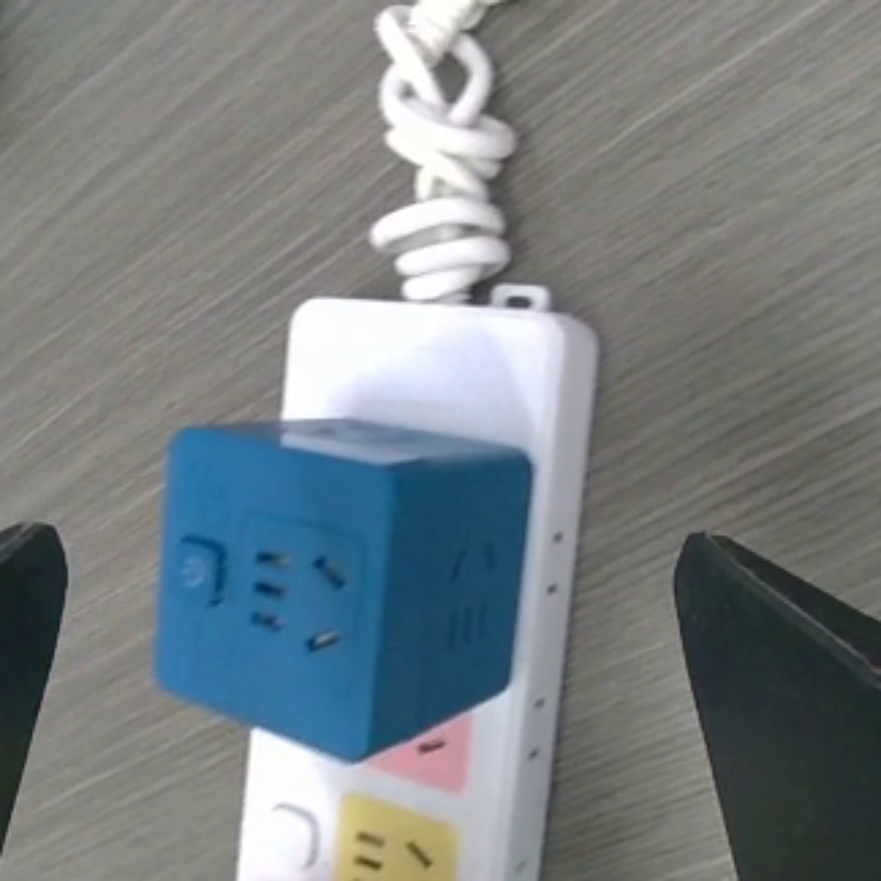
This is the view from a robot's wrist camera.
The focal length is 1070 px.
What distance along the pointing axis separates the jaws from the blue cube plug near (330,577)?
About 30 mm.
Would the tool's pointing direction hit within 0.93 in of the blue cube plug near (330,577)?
no
